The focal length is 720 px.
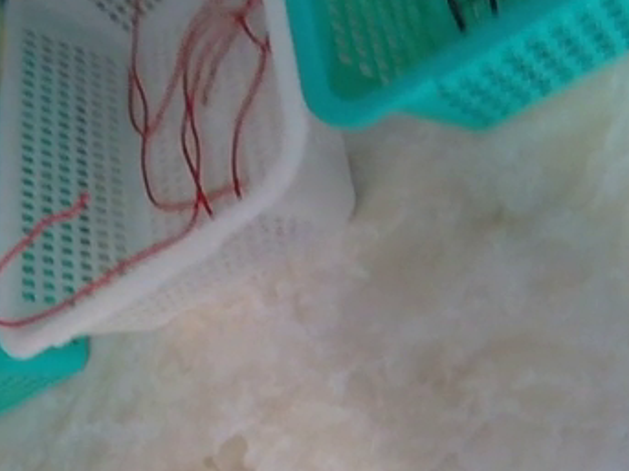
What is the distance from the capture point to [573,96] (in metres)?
0.376

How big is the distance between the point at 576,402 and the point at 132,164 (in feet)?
1.301

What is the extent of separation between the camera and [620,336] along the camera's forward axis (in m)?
0.321

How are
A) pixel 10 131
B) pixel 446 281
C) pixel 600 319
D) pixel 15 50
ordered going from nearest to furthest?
pixel 600 319, pixel 446 281, pixel 10 131, pixel 15 50

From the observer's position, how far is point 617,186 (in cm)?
34.5

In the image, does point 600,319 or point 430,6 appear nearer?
point 600,319

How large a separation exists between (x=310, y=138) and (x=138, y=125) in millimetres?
303

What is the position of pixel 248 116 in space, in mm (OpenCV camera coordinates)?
(-47, -82, 518)

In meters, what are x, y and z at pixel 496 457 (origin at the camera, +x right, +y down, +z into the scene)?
(0.086, 0.105, 0.336)

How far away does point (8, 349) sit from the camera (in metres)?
0.443

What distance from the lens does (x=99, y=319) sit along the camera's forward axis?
0.397 metres

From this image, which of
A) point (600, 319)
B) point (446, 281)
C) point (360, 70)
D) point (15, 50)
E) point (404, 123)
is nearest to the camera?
point (600, 319)

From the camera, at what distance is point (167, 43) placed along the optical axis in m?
0.616

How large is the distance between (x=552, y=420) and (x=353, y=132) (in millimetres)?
218

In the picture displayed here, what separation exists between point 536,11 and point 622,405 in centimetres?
16.7

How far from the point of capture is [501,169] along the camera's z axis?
1.270ft

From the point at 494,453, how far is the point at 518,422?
19 millimetres

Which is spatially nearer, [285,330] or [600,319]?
[600,319]

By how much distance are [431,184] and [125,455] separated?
0.288 meters

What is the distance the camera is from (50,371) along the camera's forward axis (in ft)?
1.748

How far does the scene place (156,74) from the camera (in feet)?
2.007

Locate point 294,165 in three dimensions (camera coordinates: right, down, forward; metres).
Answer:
(-0.009, -0.031, 0.334)

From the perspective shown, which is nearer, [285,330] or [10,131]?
[285,330]
